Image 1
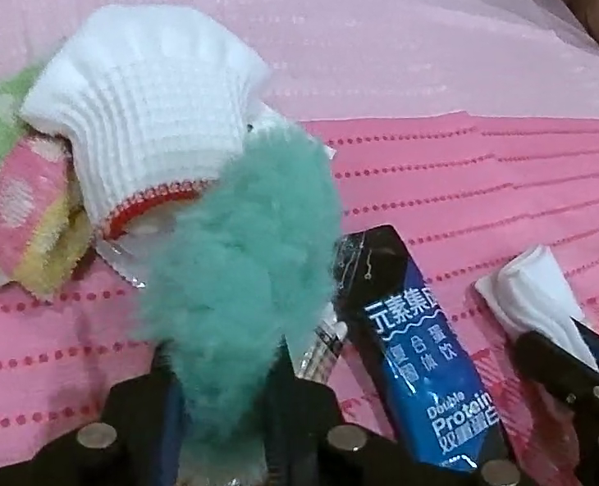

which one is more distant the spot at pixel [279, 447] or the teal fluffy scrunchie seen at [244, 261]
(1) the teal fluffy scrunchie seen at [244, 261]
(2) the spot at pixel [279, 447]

1

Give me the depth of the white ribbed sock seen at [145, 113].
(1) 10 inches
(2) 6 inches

2

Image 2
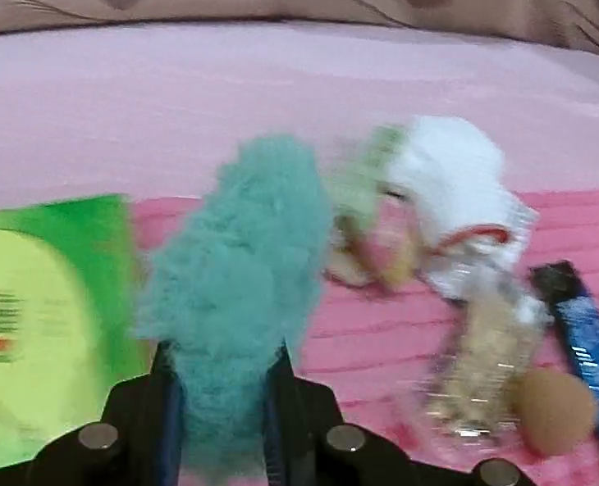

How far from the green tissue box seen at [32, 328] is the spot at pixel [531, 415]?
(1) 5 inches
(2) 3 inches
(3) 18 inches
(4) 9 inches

4

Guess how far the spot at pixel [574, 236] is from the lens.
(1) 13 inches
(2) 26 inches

1

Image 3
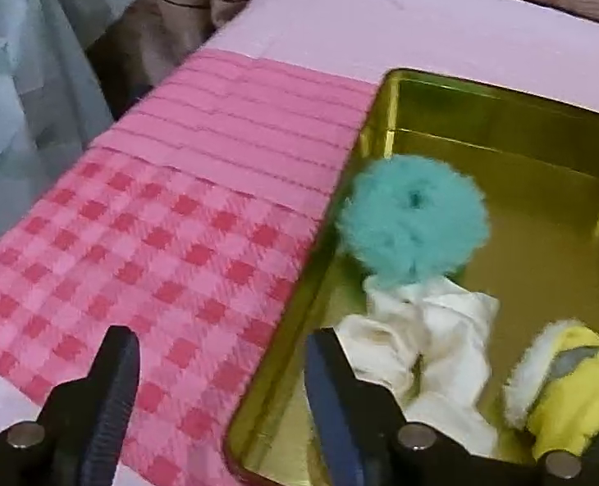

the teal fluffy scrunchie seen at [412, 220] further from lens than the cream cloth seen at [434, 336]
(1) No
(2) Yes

2

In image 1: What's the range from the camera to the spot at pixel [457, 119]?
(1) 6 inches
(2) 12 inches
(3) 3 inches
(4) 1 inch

2

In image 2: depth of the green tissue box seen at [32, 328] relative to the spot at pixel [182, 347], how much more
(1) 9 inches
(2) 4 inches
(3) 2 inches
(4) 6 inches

3

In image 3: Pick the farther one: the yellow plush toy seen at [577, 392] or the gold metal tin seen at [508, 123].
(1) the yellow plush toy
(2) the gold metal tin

2

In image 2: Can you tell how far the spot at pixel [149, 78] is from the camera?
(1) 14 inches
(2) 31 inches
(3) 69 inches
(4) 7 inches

1

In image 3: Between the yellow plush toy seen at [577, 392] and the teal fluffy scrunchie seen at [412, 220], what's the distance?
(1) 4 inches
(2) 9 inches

1

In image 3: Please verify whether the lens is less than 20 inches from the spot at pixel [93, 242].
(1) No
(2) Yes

2

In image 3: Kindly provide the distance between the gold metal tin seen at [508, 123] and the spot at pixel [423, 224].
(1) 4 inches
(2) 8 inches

1

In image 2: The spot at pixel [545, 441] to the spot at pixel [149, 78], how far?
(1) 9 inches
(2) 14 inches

2

